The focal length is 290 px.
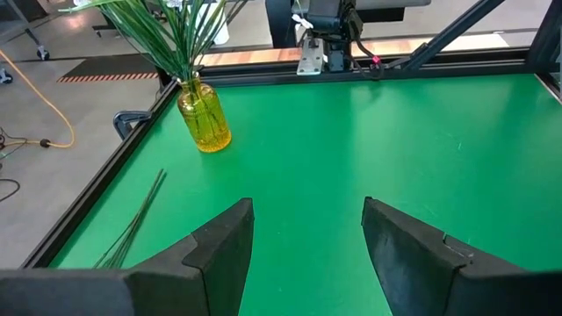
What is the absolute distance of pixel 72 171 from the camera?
186.9cm

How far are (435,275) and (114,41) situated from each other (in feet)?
14.098

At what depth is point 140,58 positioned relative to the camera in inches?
119.61

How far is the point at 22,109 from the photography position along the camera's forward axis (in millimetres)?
2573

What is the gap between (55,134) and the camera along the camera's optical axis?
2.209m

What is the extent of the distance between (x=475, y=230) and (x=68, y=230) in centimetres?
53.0

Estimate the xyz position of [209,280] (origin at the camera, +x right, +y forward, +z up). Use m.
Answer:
(-0.016, 0.061, -0.026)

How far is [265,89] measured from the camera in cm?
60.5

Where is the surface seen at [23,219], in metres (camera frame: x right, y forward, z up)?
(-1.499, 1.620, -0.341)

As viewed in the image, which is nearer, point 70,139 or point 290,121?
point 290,121

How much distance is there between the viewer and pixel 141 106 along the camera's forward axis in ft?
7.662

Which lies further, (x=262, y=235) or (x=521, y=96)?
(x=521, y=96)

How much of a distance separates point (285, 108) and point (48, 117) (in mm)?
2776

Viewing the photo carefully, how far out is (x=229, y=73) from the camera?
662 millimetres

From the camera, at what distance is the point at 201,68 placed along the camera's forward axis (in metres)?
0.682

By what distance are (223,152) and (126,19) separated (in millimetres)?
231

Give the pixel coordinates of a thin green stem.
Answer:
[132,233]

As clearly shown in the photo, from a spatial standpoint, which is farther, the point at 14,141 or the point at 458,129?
the point at 14,141
